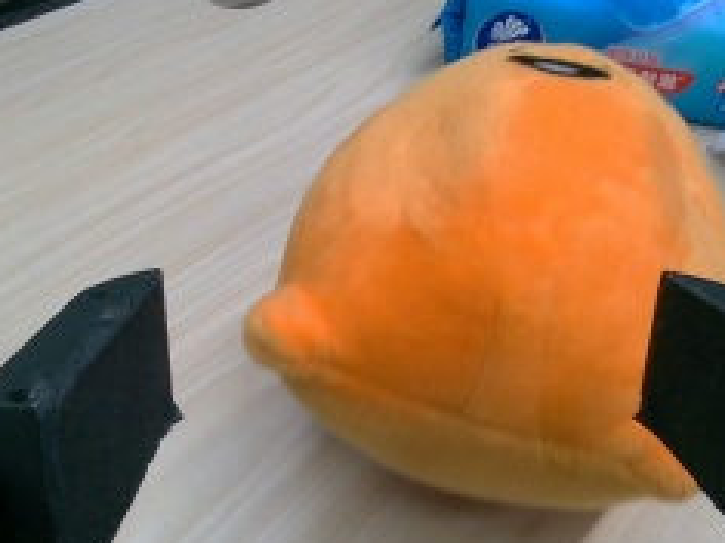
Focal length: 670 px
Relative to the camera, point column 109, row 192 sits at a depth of 316mm.
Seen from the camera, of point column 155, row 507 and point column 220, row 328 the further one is point column 220, row 328.
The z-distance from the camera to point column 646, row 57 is 328mm.
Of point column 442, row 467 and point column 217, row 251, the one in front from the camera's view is point column 442, row 467.
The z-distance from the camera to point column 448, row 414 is 151mm.
